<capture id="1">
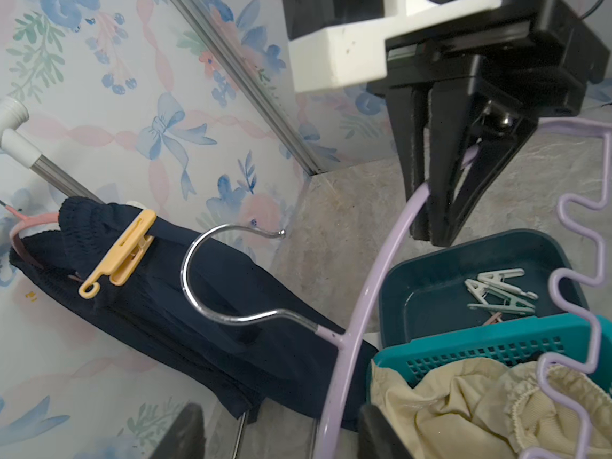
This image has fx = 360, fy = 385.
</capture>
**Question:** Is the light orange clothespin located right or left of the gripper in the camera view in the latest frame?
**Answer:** left

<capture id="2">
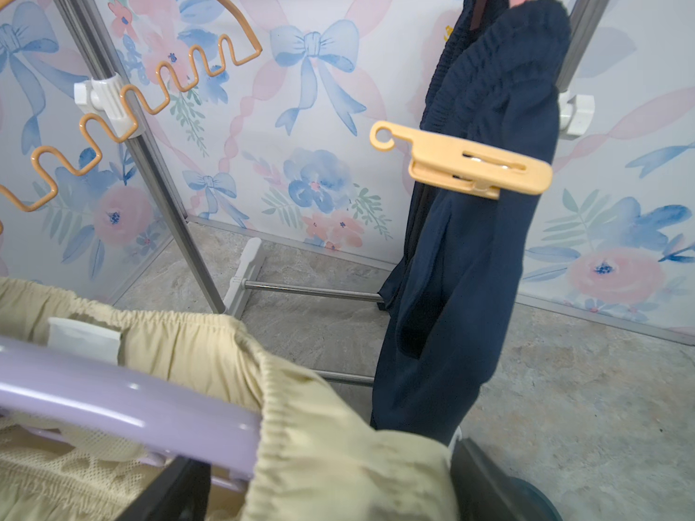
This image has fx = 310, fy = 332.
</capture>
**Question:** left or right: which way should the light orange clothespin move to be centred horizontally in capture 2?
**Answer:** left

